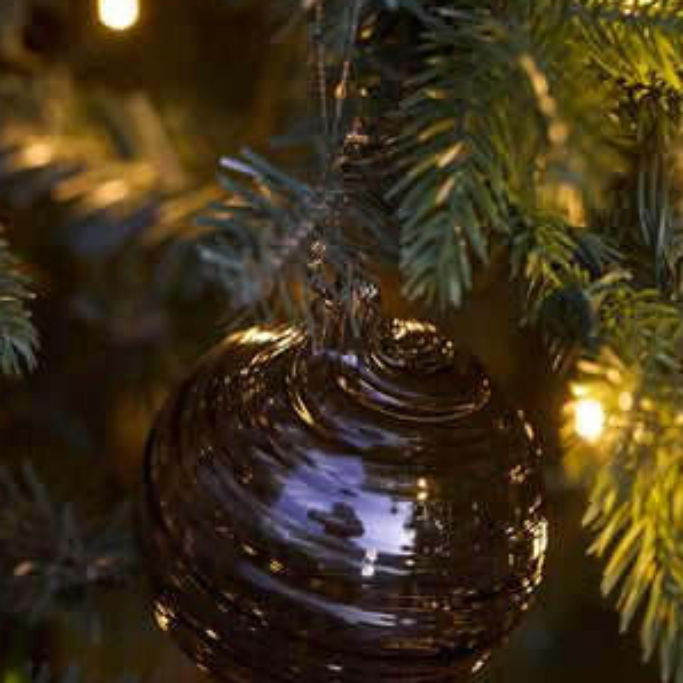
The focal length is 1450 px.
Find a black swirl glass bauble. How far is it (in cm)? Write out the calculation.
Position in the image: (340, 519)
Edge pixels: (138, 514), (542, 519)
Apparent span = sqrt((542 - 138)^2 + (519 - 514)^2) = 404 px
Physical span: about 7.9 cm
Distance from the camera = focal length * physical span / apparent span = 1450 * 7.9 / 404 = 28.4 cm
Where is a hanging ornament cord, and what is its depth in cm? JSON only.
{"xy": [335, 154], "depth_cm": 29.6}
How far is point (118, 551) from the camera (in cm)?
36.7
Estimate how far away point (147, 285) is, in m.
0.42
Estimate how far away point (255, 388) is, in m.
0.29
